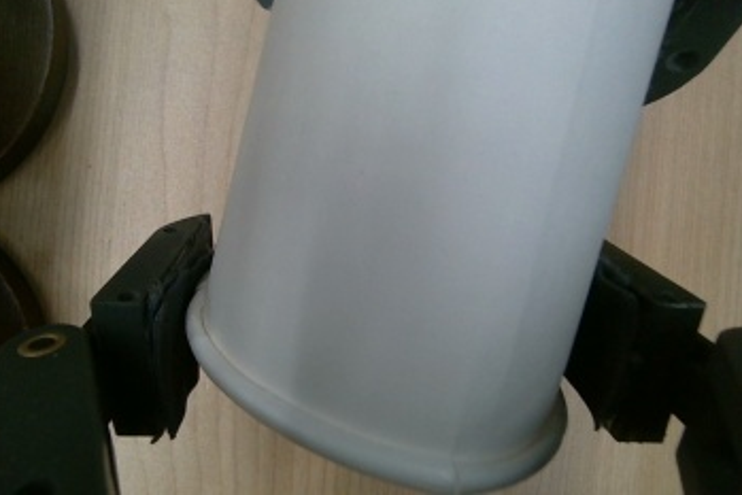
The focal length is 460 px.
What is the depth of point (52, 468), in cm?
4.4
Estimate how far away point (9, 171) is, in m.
0.143
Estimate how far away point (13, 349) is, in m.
0.061
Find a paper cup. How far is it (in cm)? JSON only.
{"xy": [424, 230], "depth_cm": 5.2}
